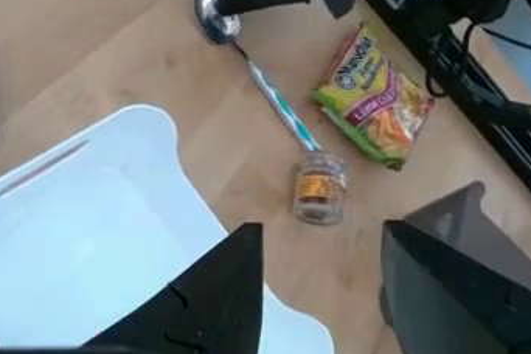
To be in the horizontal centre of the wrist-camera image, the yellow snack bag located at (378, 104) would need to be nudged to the left.
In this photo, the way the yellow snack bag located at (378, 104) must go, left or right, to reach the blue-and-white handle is left.
